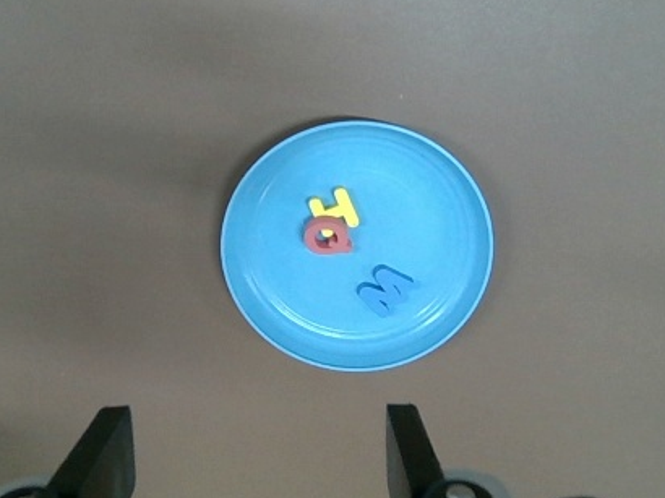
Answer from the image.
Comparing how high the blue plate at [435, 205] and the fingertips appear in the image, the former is higher.
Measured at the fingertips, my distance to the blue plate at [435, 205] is 32 cm.
